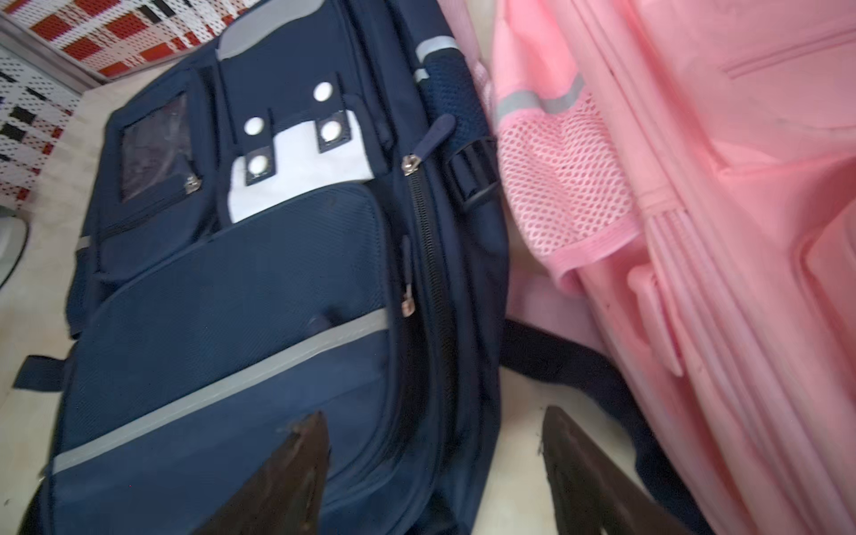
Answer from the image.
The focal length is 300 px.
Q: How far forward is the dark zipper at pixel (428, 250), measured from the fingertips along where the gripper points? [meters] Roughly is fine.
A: 0.08 meters
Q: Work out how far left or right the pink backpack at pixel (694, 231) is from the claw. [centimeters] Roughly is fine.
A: 9 centimeters to the right
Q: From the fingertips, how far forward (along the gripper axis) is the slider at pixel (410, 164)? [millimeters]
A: 119 millimeters
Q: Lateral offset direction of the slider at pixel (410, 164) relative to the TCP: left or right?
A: Left
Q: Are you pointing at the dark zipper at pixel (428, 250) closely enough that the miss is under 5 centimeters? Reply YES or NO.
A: YES
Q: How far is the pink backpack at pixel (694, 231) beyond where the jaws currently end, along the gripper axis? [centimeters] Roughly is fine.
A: 3 centimeters
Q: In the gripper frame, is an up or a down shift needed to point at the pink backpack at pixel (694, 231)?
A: Up
